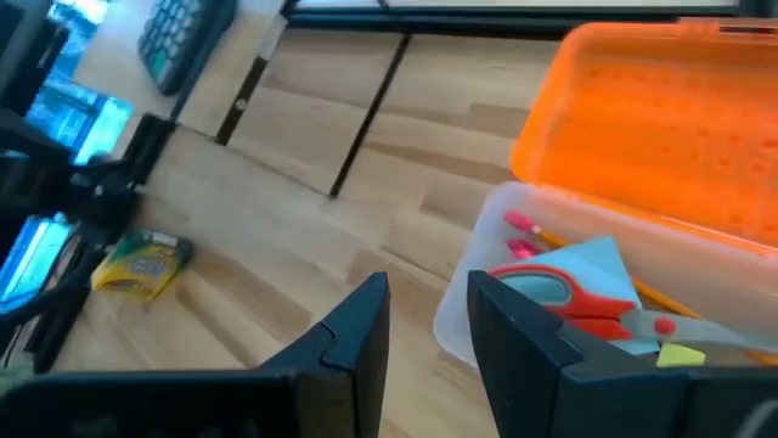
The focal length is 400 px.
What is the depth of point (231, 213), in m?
0.510
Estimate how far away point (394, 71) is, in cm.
43.9
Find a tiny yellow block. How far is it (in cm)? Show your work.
Location: (681, 354)
Edges: (659, 354), (705, 354)
Size in pixels = 705 − 659 = 46 px
Actual size ≈ 2.6 cm
Distance from the camera = focal length × actual size / size in pixels = 400 × 2.6 / 46 = 22.6 cm
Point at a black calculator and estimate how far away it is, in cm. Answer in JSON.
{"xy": [182, 29], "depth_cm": 34.1}
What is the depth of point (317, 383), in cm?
3.8
